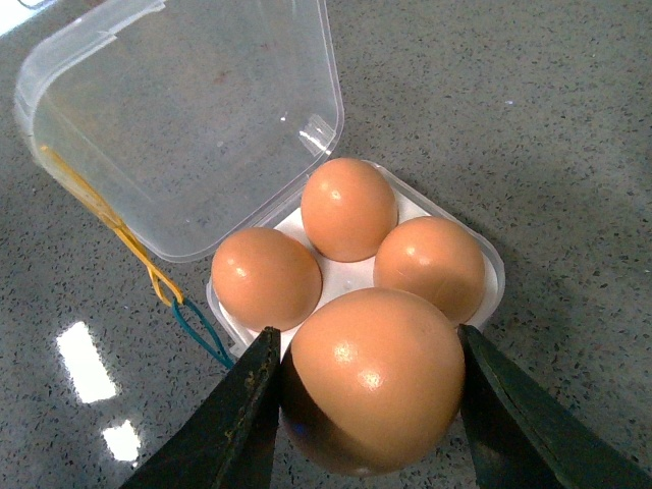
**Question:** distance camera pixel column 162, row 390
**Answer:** That's 20.1cm.

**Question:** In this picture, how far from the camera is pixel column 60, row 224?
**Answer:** The camera is 28.8cm from pixel column 60, row 224.

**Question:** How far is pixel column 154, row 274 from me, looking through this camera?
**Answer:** Maybe 14.9cm.

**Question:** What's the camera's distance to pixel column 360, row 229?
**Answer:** 16.4cm from the camera.

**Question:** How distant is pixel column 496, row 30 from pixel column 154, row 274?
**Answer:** approx 27.6cm

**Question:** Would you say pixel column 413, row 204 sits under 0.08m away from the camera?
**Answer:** No

